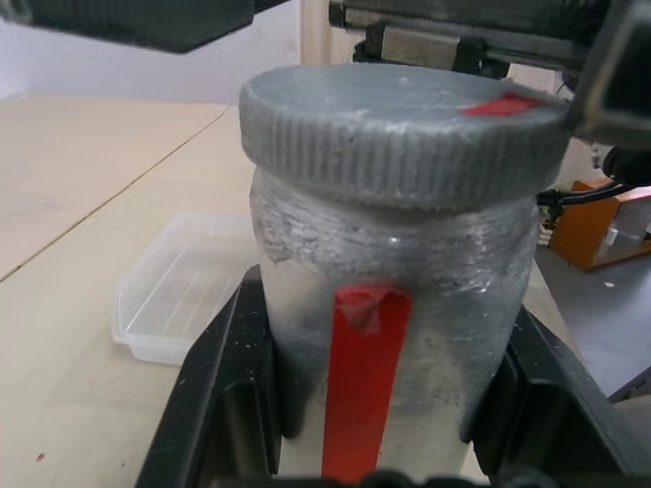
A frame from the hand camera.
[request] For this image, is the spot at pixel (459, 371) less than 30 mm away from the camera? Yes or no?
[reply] No
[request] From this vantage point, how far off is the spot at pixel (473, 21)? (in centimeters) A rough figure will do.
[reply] Close to 7 cm.
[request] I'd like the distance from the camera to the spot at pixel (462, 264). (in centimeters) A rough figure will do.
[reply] 5 cm or so.
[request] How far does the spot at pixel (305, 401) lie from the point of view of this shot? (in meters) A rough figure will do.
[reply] It's roughly 0.07 m from the lens.
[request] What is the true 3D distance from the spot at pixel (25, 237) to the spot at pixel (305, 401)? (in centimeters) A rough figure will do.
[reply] They're about 36 cm apart.
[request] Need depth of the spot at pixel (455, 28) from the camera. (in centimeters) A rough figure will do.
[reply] About 8 cm.
